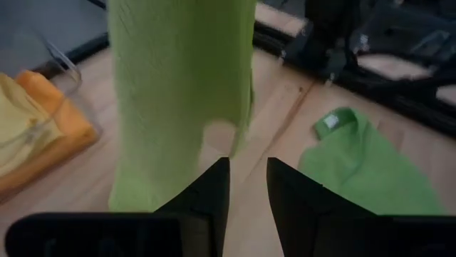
Quick one: lateral offset from the jaws to the white tag, in cm?
right by 16.4 centimeters
How much further along its pointing direction must the tool tip go to reach the level of the white tag, in cm?
28.2 centimeters
How far forward is the yellow cloth at x=23, y=113, measured from the fingertips along where the gripper points, in cm?
19.8 centimeters
Left or right of the gripper: the yellow cloth at x=23, y=113?
left
